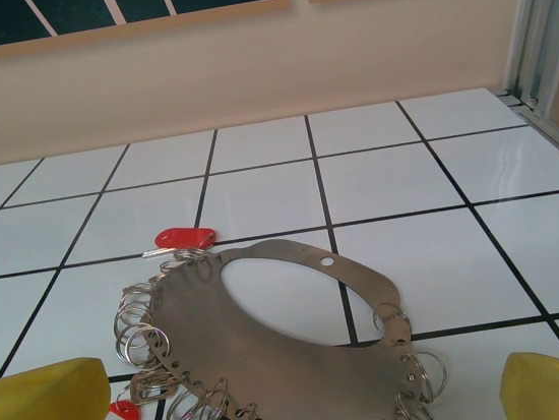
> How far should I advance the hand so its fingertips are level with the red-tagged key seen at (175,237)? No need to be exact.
0.19 m
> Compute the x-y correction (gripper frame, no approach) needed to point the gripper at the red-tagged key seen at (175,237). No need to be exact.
0.09 m to the left, then 0.07 m down
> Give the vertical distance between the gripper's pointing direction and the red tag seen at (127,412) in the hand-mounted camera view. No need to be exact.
0.10 m down
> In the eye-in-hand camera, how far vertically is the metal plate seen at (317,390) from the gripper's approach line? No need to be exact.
0.08 m down
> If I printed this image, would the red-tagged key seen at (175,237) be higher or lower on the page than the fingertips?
higher
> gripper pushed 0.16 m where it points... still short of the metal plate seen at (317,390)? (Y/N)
N
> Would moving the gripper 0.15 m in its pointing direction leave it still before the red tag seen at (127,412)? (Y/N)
N
